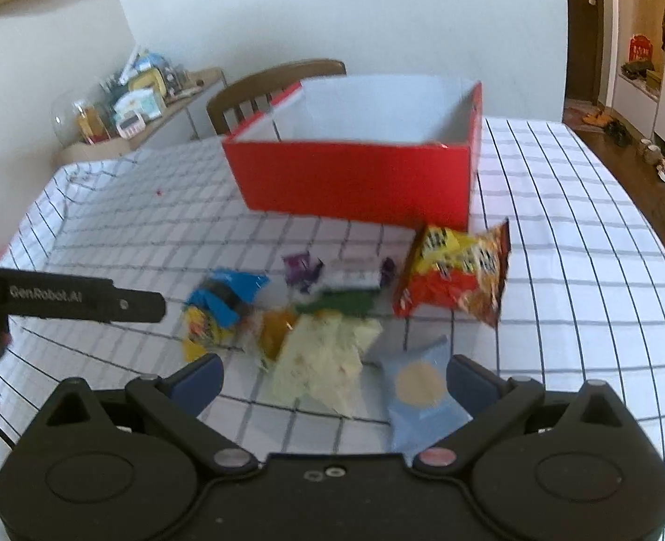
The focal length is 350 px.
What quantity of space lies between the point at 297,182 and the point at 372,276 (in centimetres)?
15.4

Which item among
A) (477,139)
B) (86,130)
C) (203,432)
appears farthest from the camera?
(86,130)

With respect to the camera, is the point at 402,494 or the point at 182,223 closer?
the point at 402,494

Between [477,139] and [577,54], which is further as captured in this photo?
[577,54]

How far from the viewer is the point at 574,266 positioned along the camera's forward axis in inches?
11.19

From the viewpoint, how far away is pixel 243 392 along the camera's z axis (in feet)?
0.88

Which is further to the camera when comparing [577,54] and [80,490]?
[577,54]

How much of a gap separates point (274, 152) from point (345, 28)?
0.93 m

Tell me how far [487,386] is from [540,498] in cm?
5.5

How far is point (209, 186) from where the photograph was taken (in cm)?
52.6

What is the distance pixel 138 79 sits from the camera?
2.935ft

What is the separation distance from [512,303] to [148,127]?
978 millimetres

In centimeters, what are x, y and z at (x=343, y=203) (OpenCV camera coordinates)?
(1.2, -7.2, 37.2)

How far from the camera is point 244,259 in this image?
38.3 centimetres

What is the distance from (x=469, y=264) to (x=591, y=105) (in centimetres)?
307.9

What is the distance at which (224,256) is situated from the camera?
0.40 meters

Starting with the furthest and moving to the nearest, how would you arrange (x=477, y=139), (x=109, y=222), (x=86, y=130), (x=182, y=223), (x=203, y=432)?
(x=86, y=130)
(x=109, y=222)
(x=182, y=223)
(x=477, y=139)
(x=203, y=432)

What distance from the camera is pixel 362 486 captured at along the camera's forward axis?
50mm

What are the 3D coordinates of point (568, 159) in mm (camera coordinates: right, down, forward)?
(345, -164, 406)

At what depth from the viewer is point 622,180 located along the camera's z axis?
1.46m

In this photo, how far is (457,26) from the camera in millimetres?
884

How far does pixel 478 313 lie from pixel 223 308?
0.21 meters

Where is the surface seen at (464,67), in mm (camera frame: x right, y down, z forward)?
(451, -702, 989)
